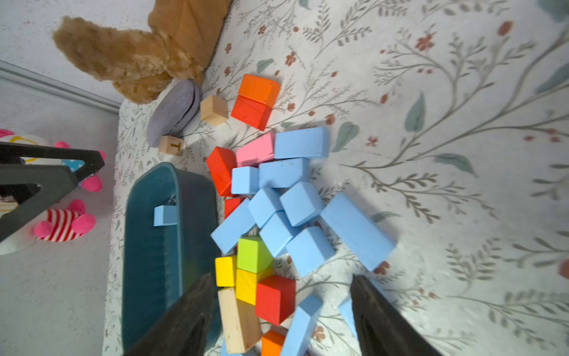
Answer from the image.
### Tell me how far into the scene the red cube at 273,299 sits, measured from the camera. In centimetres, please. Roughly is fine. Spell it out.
Nineteen centimetres.

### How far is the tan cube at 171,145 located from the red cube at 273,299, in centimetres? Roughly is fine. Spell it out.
Thirty-one centimetres.

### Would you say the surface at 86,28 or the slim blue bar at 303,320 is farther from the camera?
The surface at 86,28.

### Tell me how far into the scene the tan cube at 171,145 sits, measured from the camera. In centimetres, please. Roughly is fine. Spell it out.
Thirty-six centimetres.

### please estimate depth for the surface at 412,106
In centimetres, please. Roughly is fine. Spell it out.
Seventeen centimetres.

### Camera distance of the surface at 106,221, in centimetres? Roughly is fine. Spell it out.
Sixty centimetres.

